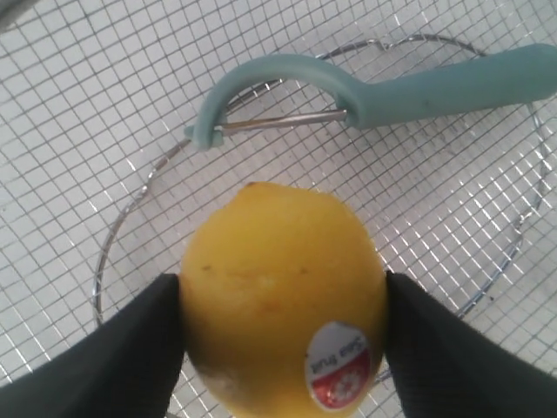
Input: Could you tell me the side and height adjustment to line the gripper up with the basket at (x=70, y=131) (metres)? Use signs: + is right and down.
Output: -0.071, -0.040
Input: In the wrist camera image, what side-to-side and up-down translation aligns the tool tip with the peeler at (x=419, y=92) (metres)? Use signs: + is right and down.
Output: +0.054, -0.048
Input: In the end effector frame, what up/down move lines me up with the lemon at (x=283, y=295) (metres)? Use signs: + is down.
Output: -0.016
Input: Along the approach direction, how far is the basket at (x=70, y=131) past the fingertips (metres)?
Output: 0.041
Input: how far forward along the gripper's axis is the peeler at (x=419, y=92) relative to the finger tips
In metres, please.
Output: 0.072
